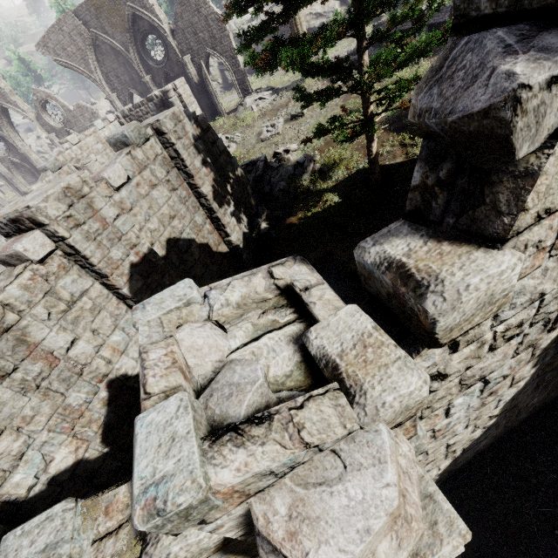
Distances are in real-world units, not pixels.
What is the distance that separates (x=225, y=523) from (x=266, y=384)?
668mm

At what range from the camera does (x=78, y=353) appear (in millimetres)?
5176

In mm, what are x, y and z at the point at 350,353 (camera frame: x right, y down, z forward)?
(406, 421, 1575)

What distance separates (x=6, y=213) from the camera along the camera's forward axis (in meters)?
4.62

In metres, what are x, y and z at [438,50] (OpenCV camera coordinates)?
(8.17, -11.69, 14.25)

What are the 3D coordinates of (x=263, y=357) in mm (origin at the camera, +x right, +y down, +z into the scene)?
(-99, 507, 1813)

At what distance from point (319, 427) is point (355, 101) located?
55.1ft

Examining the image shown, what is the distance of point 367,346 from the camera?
62.0 inches

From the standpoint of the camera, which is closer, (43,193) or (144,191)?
(43,193)

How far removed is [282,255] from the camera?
1106 centimetres

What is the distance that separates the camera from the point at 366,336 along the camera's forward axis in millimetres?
1620

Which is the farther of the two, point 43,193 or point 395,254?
point 43,193

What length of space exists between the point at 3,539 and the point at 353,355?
3178 mm

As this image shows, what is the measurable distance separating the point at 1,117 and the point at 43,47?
8.41 meters

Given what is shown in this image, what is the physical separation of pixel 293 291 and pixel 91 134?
1952 centimetres

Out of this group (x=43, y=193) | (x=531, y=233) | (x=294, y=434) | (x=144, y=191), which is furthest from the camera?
(x=144, y=191)

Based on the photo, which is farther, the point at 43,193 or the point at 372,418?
the point at 43,193

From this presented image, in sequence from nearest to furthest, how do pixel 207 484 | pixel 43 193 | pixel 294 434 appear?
1. pixel 207 484
2. pixel 294 434
3. pixel 43 193

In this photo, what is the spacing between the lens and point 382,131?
41.1 feet

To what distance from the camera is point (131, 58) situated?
69.3 feet

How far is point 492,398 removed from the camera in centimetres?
337

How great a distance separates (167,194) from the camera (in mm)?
7793

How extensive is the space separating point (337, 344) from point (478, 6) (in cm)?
179
